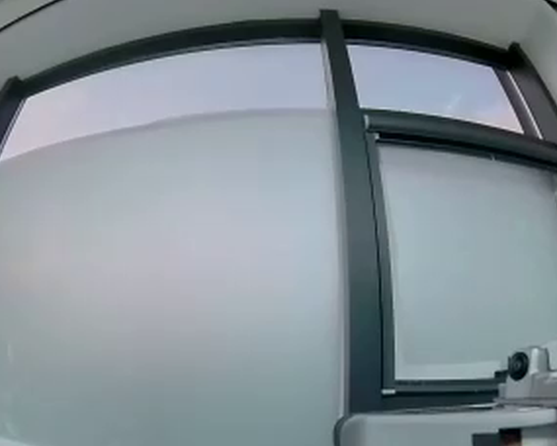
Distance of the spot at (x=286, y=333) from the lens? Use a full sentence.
The image puts the spot at (x=286, y=333) at a depth of 29.1 inches.
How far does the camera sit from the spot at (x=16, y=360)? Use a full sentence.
From where the picture was taken, the spot at (x=16, y=360) is about 28.5 inches away.
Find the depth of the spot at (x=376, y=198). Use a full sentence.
Relative to the camera, the spot at (x=376, y=198) sits at a depth of 32.5 inches.
